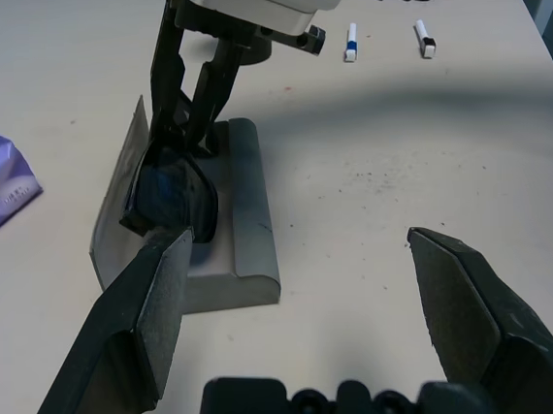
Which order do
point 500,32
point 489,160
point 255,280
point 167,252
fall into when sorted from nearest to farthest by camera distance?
1. point 167,252
2. point 255,280
3. point 489,160
4. point 500,32

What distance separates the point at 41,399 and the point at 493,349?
180mm

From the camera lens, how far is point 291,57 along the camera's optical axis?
434 mm

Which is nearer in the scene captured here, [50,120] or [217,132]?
[217,132]

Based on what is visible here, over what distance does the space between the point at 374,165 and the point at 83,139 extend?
249 mm

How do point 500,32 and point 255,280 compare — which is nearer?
point 255,280

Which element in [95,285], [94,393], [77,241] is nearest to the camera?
[94,393]

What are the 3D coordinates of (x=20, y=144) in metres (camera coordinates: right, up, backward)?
(-0.228, 0.055, -0.330)

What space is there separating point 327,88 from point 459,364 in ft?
1.047

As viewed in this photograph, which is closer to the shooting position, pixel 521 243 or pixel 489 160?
pixel 521 243

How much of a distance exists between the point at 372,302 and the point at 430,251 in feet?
0.293

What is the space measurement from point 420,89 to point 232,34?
0.774 ft

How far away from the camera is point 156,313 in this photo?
0.086m

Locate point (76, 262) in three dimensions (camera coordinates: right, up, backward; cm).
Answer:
(-12.0, -3.3, -22.4)

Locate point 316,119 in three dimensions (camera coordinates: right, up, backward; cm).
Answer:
(3.5, 7.5, -32.7)

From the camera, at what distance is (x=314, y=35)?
0.679 ft

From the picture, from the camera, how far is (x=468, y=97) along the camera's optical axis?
1.103 feet

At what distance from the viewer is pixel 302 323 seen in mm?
185

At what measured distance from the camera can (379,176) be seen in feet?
0.864

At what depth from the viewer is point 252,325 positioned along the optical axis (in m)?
0.186

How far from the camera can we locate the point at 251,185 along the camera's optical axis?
0.227 meters

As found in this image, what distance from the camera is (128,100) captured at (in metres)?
0.382

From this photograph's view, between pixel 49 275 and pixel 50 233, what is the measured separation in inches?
1.51
